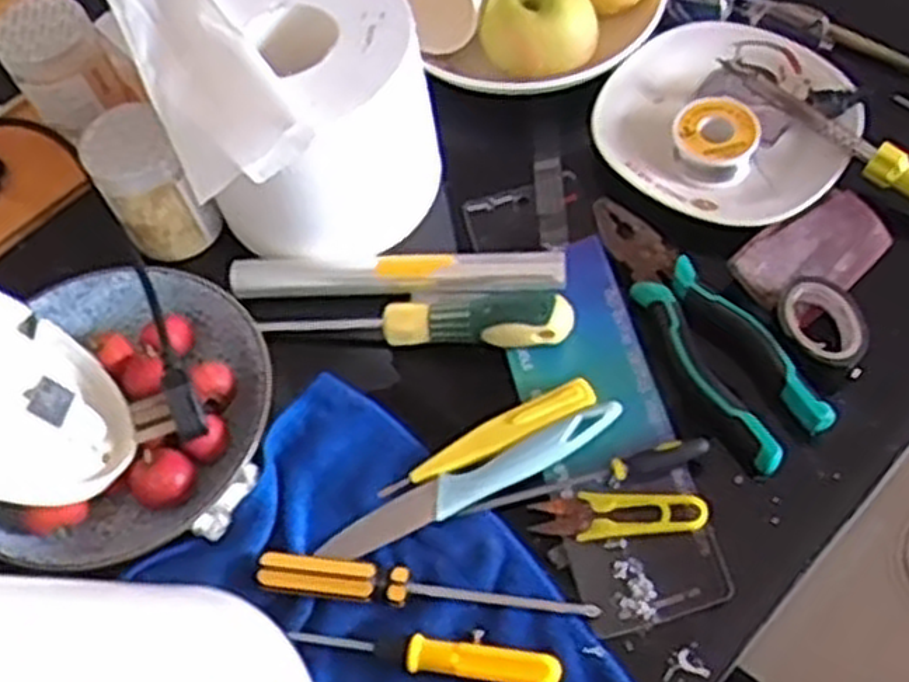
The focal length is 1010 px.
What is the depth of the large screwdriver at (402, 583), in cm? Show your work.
Edge pixels: (256, 570), (600, 609)
Physical size parallel to the image plane ≈ 18.0 cm
Size in the image = √((600 - 256)² + (609 - 570)²) = 346 px
Depth = focal length × physical size / size in the image = 1010 × 18.0 / 346 = 52.5 cm
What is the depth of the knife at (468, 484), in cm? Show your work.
Edge pixels: (317, 555), (622, 413)
Physical size parallel to the image plane ≈ 18.5 cm
Size in the image = √((622 - 317)² + (555 - 413)²) = 336 px
Depth = focal length × physical size / size in the image = 1010 × 18.5 / 336 = 55.6 cm
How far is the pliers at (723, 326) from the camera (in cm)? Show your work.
Edge pixels: (594, 202), (776, 445)
Physical size parallel to the image plane ≈ 18.3 cm
Size in the image = √((776 - 594)² + (445 - 202)²) = 304 px
Depth = focal length × physical size / size in the image = 1010 × 18.3 / 304 = 60.8 cm
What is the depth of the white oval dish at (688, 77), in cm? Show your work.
Edge pixels: (600, 89), (854, 87)
Physical size parallel to the image plane ≈ 17.1 cm
Size in the image = √((854 - 600)² + (89 - 87)²) = 254 px
Depth = focal length × physical size / size in the image = 1010 × 17.1 / 254 = 68.0 cm
